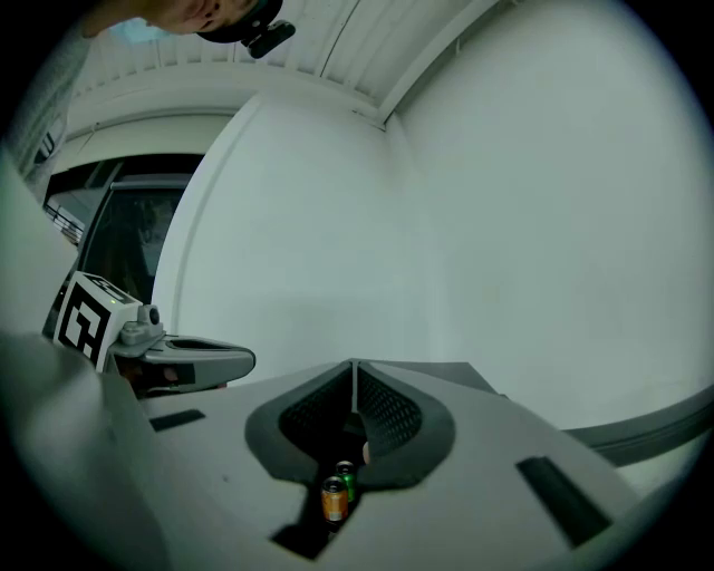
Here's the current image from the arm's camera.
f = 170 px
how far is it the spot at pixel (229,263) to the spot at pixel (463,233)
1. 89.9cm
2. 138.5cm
1.

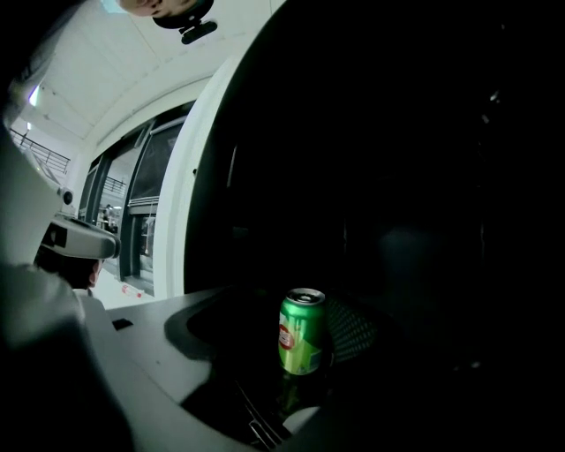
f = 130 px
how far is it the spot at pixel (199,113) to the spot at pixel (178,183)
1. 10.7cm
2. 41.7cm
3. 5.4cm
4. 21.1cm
2.

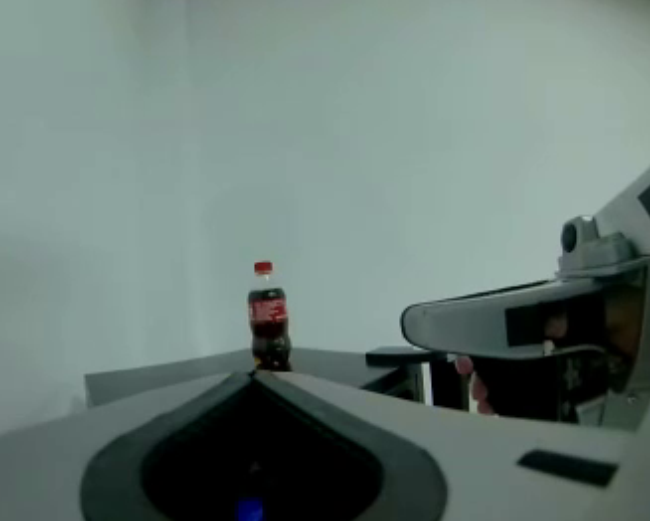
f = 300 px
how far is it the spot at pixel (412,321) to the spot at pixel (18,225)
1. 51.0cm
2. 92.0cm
1.

